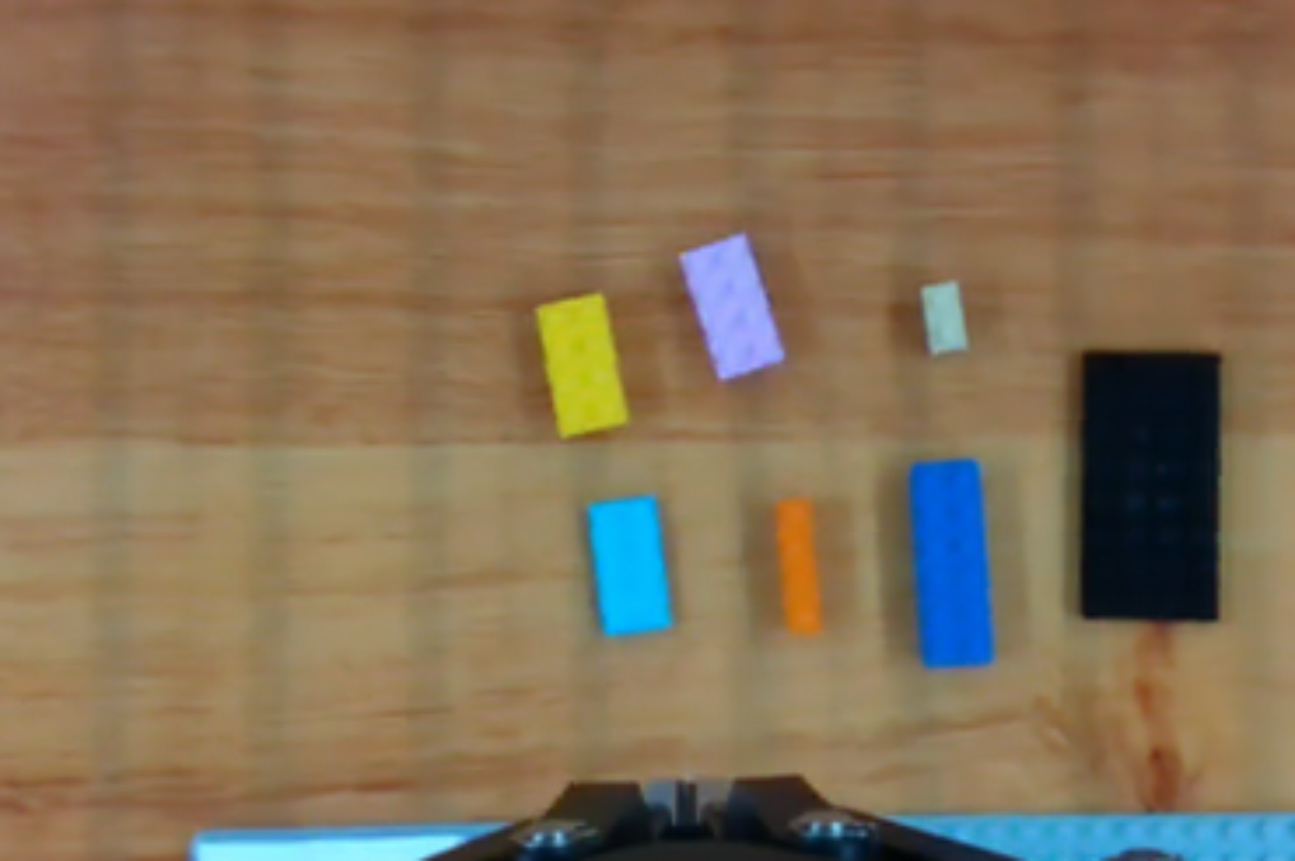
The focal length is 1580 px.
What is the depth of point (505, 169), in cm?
39.4
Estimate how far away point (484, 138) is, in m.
0.395
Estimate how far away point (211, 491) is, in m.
0.396
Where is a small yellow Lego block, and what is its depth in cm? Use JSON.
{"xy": [572, 320], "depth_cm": 38.2}
